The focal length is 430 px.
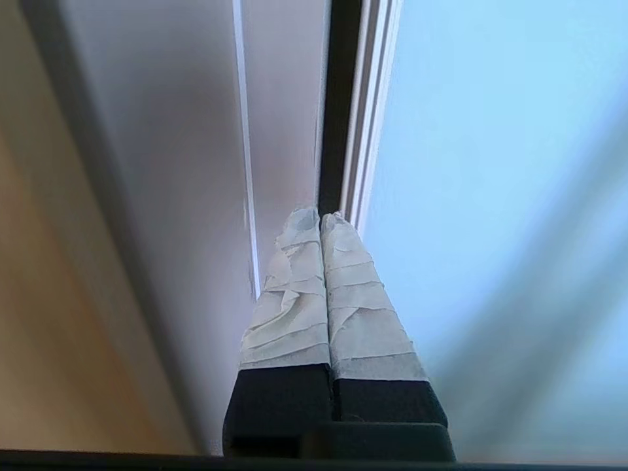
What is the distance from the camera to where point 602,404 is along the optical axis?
25.47 inches

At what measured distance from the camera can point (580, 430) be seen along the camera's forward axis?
2.379ft

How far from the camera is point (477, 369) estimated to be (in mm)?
543

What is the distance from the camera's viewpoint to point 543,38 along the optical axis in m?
0.245

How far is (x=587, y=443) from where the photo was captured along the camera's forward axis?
76.2 cm

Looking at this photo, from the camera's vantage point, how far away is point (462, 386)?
57.4 centimetres

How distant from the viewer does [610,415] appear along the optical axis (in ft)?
2.233

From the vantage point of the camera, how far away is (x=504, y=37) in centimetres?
24.5
